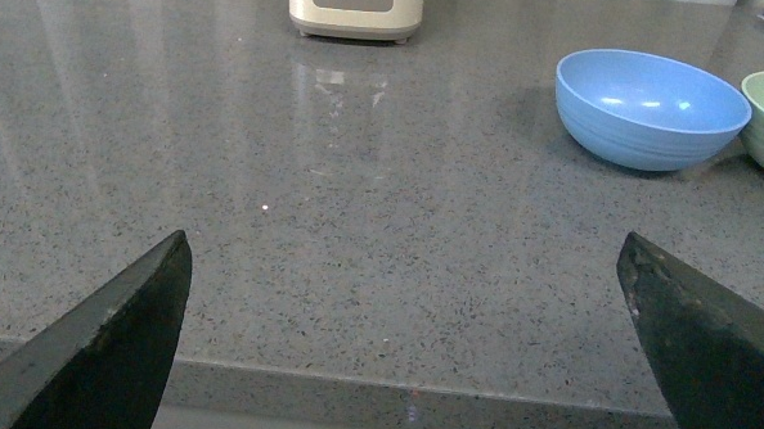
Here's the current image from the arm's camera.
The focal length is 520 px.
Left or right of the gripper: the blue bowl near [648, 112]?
The lateral correction needed for the blue bowl near [648, 112] is to the right.

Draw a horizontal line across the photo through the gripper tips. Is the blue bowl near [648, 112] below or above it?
In the photo, the blue bowl near [648, 112] is above the gripper tips.

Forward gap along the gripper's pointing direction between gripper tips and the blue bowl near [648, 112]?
The blue bowl near [648, 112] lies ahead of the gripper tips, along the gripper axis, by 12.0 inches.

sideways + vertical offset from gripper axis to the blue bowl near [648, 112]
The sideways and vertical offset from the gripper's axis to the blue bowl near [648, 112] is 9.5 inches to the right and 4.8 inches down.

